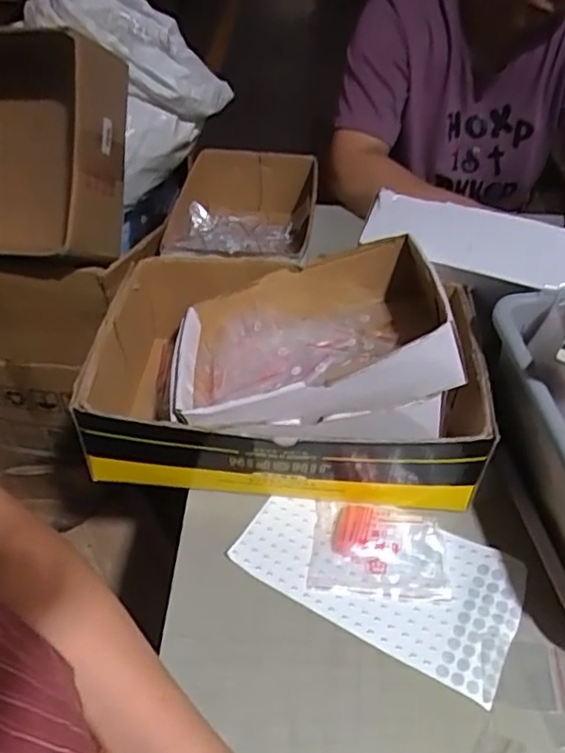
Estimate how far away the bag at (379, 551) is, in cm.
53.0
